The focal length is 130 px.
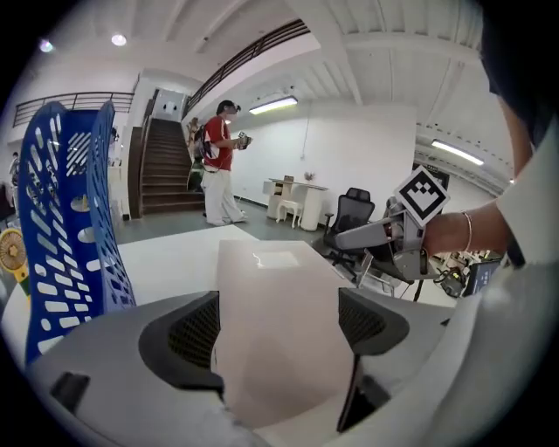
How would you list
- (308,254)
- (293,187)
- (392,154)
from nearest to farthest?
(308,254) → (392,154) → (293,187)

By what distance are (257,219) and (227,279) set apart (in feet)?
7.302

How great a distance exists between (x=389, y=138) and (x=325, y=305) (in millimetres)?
2631

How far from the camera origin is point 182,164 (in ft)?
8.561

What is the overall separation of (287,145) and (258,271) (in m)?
3.095

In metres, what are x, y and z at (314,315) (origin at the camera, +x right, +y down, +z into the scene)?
(0.046, 0.128, 0.160)

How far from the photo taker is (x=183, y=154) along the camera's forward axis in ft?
9.330

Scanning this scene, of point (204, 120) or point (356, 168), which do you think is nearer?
point (356, 168)

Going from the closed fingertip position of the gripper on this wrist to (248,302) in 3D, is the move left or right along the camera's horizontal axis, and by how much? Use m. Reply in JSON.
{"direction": "left", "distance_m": 0.053}

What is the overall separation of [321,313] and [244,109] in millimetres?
4337

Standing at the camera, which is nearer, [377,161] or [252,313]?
[252,313]

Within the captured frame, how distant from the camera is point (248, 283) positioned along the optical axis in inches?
7.84

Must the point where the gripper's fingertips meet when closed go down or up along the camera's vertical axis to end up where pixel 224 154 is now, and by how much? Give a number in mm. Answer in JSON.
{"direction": "up", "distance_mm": 916}

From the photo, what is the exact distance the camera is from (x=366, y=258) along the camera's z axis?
63.27 inches

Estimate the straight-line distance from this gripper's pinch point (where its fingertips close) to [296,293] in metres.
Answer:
0.104

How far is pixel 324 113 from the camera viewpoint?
2.072 m

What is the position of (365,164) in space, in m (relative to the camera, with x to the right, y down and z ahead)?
(1.414, -1.002, 1.865)

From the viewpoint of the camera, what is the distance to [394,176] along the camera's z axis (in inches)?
63.92

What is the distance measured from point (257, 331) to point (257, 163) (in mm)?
3691

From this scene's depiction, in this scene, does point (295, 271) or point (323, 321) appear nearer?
point (323, 321)

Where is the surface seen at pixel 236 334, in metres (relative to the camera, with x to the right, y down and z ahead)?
(-0.050, 0.125, 0.119)

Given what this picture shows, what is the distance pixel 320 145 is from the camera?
89.50 inches

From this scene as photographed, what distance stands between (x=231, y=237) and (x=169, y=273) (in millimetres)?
254

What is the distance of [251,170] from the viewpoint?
3.475 meters

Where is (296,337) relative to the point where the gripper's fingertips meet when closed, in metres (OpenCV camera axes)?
(0.011, 0.081, 0.017)

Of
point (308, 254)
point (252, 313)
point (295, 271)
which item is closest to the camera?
point (252, 313)

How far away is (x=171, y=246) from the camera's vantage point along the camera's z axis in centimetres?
33.3
